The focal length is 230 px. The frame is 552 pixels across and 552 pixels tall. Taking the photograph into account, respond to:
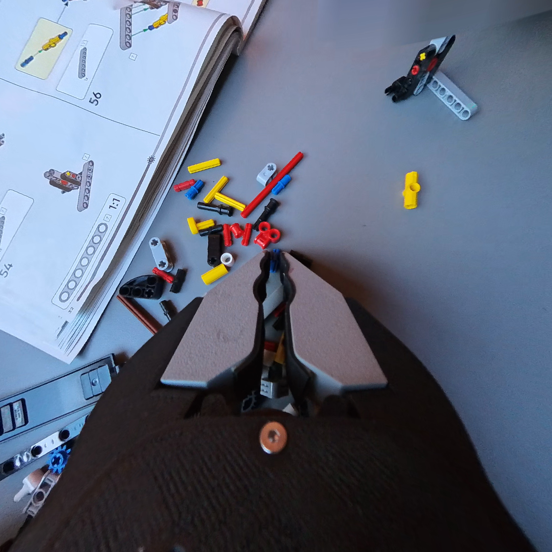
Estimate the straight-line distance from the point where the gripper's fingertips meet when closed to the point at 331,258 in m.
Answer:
0.038

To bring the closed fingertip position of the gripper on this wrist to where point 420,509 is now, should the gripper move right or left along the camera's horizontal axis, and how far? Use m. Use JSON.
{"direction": "right", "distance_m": 0.026}

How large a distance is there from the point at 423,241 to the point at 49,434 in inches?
10.26

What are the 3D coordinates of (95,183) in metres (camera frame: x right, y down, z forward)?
(-0.124, -0.063, 0.158)

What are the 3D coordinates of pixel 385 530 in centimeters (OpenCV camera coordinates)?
(1.8, 4.2, 3.8)

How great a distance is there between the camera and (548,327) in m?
0.141

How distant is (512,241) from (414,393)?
0.521ft

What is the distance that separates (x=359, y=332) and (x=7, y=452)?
0.212 metres

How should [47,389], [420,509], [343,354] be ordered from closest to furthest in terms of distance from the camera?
[420,509], [343,354], [47,389]

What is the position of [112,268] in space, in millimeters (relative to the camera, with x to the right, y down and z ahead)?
(-110, -5, 155)

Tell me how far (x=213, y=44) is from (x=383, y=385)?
23.3 centimetres

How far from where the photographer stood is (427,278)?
5.89 inches

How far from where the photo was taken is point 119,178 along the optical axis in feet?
0.515

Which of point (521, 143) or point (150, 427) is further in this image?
point (521, 143)

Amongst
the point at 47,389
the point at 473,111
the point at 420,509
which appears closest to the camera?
the point at 420,509

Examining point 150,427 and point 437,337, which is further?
point 437,337

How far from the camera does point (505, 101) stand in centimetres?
17.3

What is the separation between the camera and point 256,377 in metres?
0.075

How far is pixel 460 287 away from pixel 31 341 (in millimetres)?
273

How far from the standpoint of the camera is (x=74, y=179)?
0.161 meters

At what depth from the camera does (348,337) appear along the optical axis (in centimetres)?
7.8

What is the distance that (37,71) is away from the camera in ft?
0.557

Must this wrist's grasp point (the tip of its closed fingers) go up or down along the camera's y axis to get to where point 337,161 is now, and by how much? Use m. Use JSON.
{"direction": "up", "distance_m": 0.068}

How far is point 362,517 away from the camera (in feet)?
0.131

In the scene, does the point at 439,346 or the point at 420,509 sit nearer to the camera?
the point at 420,509

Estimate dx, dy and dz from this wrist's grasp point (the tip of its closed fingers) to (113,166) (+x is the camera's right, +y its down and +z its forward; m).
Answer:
(-0.111, -0.060, 0.007)

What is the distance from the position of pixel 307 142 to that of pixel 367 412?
175 mm
